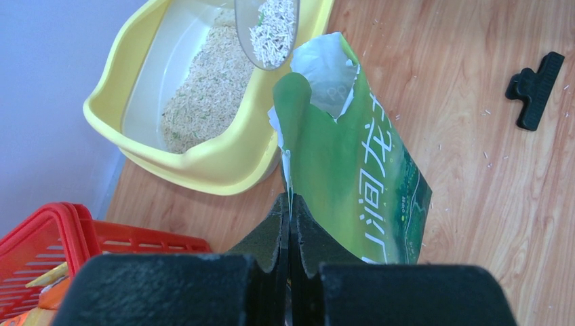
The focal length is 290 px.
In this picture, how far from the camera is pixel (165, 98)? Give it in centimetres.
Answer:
Estimated at 51.1 cm.
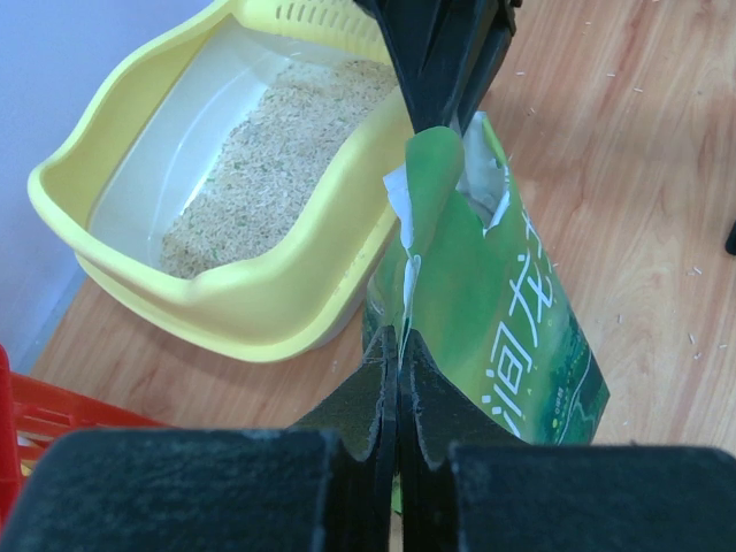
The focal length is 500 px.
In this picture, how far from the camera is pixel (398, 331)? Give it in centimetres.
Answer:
Estimated at 13.4 cm.
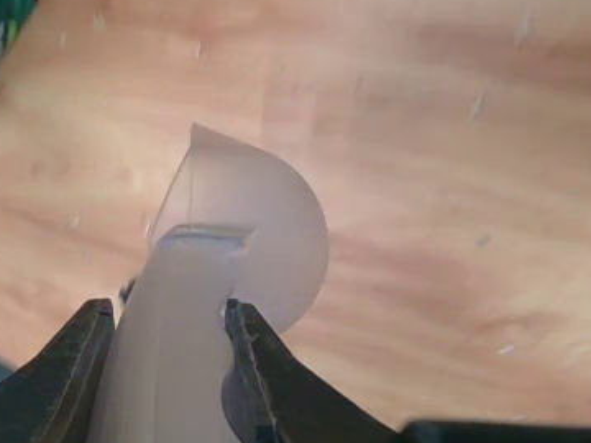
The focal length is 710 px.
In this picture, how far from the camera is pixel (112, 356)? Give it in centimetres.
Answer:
Estimated at 11.9 cm.
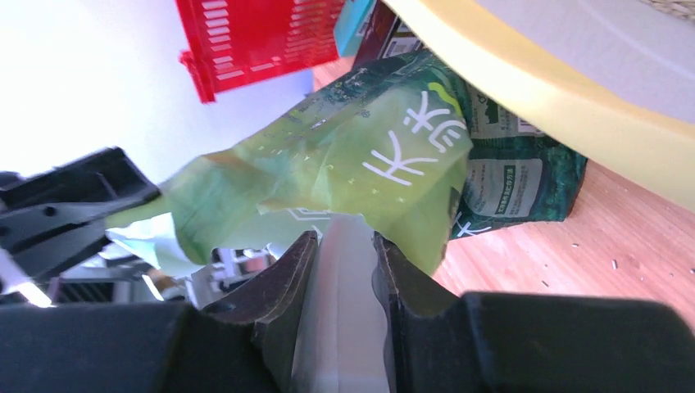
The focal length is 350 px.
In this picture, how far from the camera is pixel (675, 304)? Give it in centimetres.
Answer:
Estimated at 20.0 cm.
